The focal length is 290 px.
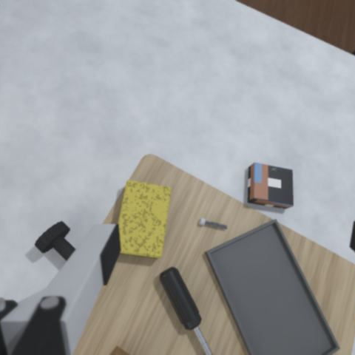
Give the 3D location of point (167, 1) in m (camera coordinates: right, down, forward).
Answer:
(-0.017, -0.304, 0.501)

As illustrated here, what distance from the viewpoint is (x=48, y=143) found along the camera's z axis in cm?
38.6

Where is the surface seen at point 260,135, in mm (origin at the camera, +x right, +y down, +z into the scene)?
(133, -68, 457)

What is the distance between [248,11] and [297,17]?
4.115 ft

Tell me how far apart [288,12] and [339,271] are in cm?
156.4

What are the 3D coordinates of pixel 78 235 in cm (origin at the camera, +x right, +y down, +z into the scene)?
(-12.1, 7.1, 35.9)

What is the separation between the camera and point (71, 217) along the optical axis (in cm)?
36.3

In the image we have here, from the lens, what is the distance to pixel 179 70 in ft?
1.518

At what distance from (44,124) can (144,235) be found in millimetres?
202

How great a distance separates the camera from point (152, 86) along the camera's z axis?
0.444 metres

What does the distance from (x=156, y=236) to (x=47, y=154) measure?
178 millimetres

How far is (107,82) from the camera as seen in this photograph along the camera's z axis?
43.0 cm

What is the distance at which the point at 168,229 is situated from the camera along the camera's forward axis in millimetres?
382

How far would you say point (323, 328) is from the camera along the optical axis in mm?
380

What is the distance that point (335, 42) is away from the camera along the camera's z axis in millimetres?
1540

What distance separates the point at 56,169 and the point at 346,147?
461 millimetres

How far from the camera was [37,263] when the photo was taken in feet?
1.117
